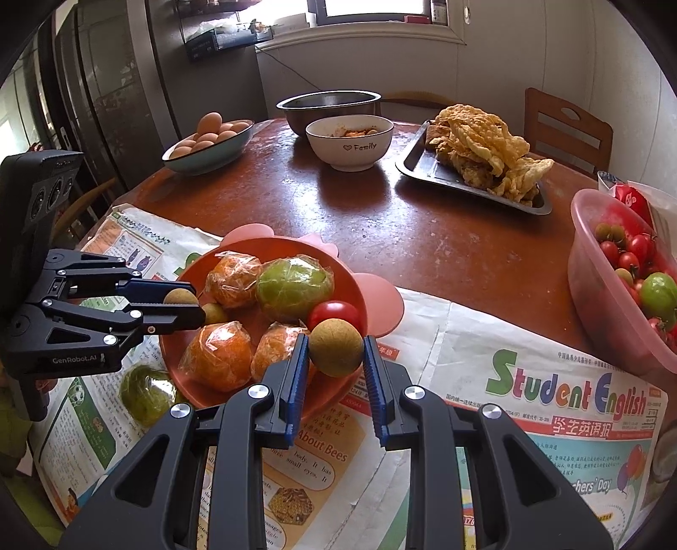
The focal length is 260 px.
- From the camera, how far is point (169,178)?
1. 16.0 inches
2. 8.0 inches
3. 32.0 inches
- 1
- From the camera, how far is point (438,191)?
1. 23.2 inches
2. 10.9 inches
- 2
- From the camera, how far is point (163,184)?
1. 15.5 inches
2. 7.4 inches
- 1
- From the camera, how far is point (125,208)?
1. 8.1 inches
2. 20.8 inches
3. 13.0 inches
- 3
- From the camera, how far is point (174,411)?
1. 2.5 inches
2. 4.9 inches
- 1
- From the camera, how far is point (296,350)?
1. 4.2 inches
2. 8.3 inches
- 1
